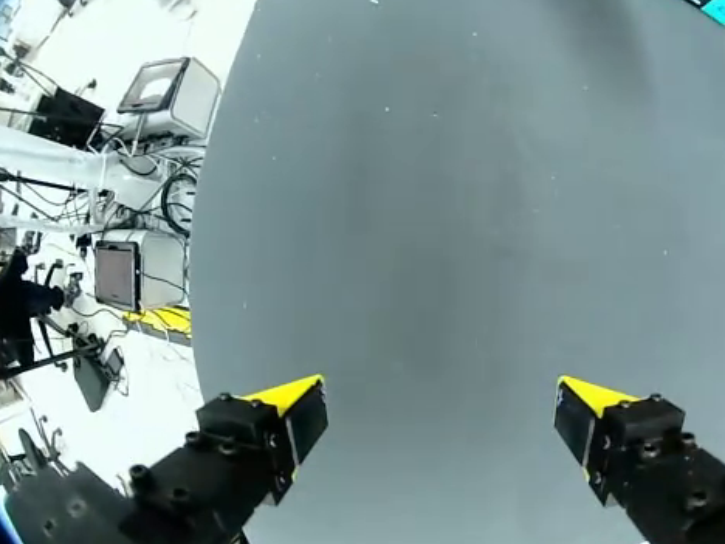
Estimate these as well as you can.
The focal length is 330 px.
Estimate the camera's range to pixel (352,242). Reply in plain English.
243mm.
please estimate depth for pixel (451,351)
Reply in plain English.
It's 235mm away.
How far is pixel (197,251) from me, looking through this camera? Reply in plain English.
I'd say 267mm.
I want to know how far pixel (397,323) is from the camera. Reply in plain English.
Pixel (397,323) sits about 240mm away.
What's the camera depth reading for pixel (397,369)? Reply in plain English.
Its depth is about 242mm.
